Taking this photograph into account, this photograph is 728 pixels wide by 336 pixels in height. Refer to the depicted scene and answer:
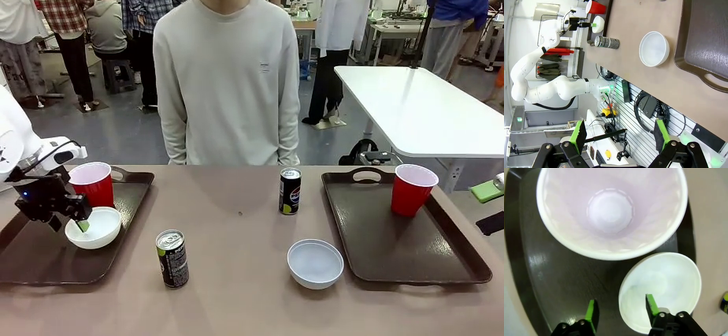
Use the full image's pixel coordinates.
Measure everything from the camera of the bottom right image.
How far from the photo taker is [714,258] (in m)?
0.196

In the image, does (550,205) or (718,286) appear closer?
(550,205)

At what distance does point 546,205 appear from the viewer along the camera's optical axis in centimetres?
6.6

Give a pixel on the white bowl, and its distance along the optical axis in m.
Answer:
(661,290), 0.180 m

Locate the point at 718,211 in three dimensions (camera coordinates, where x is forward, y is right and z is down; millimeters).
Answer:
(184, 206, -86)

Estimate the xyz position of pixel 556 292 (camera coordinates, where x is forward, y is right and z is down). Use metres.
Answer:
(0.184, -0.097, 0.063)

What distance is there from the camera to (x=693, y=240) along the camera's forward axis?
0.161 m

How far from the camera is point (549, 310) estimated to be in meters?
0.188

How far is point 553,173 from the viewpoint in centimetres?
6.8

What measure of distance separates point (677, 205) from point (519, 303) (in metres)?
0.287

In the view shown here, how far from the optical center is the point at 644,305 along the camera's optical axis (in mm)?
176

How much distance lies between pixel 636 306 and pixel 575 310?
0.101 meters

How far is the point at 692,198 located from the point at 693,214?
0.096 feet

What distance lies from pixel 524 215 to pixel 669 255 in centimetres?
22.3

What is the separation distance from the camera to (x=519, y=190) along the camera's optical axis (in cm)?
15.6

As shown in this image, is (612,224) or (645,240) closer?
(645,240)

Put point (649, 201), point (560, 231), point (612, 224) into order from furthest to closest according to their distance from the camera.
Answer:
point (612, 224)
point (649, 201)
point (560, 231)

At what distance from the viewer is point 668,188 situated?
0.081 m
